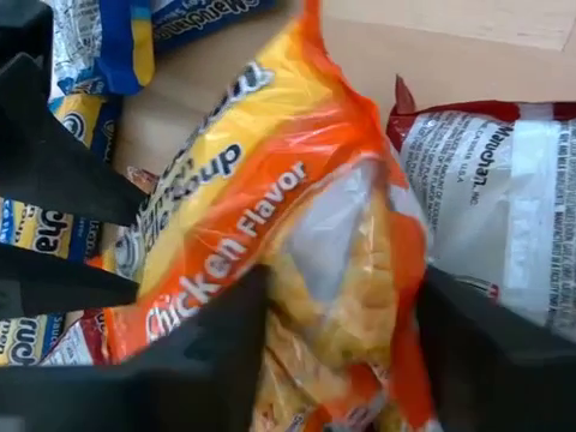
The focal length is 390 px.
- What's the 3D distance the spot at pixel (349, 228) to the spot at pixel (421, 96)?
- 8.7 centimetres.
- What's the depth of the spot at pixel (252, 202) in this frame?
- 9.9 centimetres.
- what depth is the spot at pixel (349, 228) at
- 8.7 centimetres.
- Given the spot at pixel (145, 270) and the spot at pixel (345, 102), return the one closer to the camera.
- The spot at pixel (345, 102).
